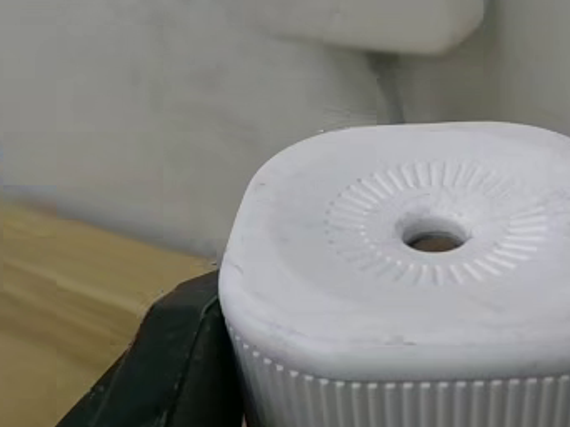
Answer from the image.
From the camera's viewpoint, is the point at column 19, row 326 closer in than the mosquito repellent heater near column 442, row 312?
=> No
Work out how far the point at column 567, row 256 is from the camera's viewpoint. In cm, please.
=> Around 7.4 cm.
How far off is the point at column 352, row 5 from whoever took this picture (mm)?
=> 208 mm or so.
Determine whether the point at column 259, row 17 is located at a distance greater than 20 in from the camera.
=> No
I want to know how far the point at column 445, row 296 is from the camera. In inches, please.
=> 2.8 in, roughly.
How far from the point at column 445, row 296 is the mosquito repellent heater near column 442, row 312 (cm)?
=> 0.3 cm
